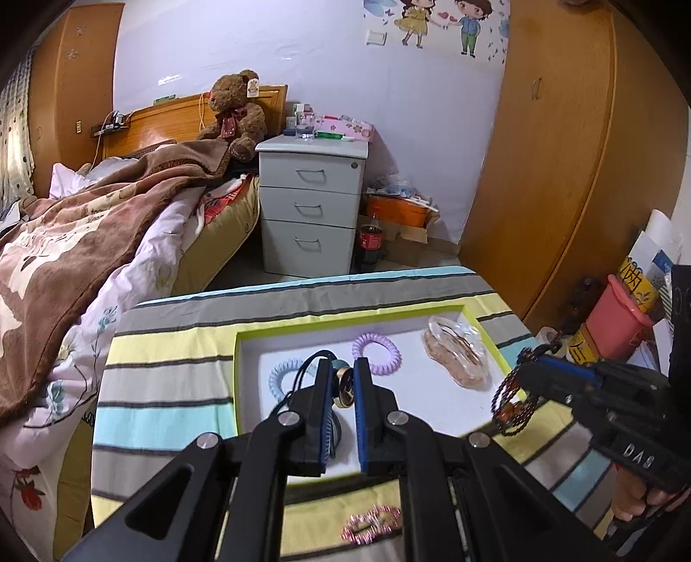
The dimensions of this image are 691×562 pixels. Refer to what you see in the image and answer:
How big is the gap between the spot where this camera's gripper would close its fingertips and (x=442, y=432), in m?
0.165

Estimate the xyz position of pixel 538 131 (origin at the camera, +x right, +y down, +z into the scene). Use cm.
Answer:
(70.2, -59.1, 60.9)

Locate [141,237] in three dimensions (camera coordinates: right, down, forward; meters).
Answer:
(-0.490, -0.145, 0.503)

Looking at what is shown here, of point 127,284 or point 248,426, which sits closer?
point 248,426

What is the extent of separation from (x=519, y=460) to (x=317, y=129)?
125.5cm

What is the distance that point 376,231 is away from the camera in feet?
3.717

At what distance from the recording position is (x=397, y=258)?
1300 millimetres

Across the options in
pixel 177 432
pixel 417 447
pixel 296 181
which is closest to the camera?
pixel 417 447

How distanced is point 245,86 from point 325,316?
108.0 centimetres

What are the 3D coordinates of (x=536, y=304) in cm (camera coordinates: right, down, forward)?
(62.6, 2.3, 68.8)

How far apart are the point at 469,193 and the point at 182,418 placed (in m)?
1.529

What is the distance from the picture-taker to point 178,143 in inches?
30.84

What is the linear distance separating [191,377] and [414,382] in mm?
236

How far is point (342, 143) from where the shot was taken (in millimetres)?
929

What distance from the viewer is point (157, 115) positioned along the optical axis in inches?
40.37

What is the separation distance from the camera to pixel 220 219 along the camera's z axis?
0.777 m

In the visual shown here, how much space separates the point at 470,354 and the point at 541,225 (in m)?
0.706

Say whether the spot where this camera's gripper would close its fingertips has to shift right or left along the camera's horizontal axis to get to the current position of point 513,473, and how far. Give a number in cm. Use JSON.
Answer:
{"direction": "right", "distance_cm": 4.6}

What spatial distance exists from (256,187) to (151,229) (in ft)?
1.671

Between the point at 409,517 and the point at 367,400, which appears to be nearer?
the point at 409,517

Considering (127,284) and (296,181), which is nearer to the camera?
(127,284)

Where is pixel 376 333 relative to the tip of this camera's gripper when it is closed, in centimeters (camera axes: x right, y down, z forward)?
(4.1, 0.6, 17.4)

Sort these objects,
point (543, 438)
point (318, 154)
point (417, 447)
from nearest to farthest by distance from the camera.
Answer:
1. point (417, 447)
2. point (543, 438)
3. point (318, 154)

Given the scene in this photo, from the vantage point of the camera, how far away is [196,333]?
0.278 m

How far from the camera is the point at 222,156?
0.880 metres

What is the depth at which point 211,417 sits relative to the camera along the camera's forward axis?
20.9 centimetres

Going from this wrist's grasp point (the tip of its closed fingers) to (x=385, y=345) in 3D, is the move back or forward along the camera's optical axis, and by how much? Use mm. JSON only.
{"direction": "forward", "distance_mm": 163}
